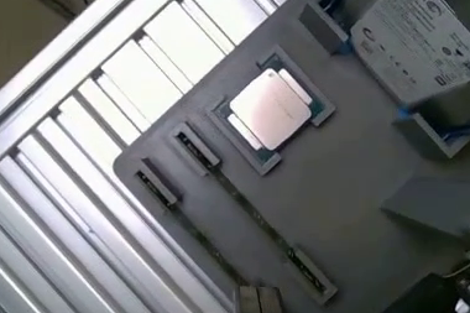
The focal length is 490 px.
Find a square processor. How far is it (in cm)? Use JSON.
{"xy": [271, 105], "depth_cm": 31.2}
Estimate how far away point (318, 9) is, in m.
0.29
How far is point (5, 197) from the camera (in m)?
0.34
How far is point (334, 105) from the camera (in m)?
0.32
